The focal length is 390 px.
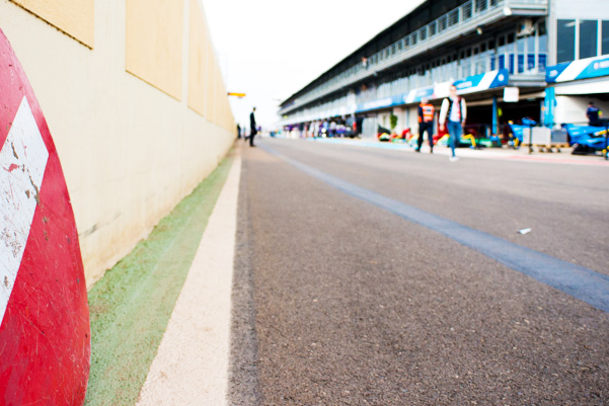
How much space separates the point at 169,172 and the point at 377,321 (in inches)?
111

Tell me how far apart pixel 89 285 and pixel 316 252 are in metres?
1.47

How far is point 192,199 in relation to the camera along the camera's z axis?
15.8ft

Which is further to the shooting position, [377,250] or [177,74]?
[177,74]

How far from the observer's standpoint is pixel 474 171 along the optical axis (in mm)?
8362

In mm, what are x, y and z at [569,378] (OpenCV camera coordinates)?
(856, 559, 1482)

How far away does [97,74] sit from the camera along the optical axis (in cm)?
182

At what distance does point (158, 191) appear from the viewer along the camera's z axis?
3.33 meters

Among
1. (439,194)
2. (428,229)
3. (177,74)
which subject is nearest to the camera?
(428,229)

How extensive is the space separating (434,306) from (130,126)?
81.5 inches

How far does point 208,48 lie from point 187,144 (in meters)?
4.13

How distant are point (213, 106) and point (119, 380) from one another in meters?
9.22

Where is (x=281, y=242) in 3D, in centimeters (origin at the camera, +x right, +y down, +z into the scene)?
(-20, 28, 301)

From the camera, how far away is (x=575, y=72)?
2221 cm

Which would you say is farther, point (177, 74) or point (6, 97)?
point (177, 74)

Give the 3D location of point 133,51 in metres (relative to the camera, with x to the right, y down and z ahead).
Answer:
(-1.17, -1.03, 2.38)

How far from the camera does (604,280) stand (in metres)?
2.42

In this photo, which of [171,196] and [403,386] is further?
[171,196]

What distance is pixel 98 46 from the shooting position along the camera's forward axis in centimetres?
182

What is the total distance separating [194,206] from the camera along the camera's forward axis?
4372mm

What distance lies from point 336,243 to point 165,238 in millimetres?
1312

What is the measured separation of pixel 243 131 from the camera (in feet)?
154

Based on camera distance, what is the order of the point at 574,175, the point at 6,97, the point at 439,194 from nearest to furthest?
the point at 6,97
the point at 439,194
the point at 574,175
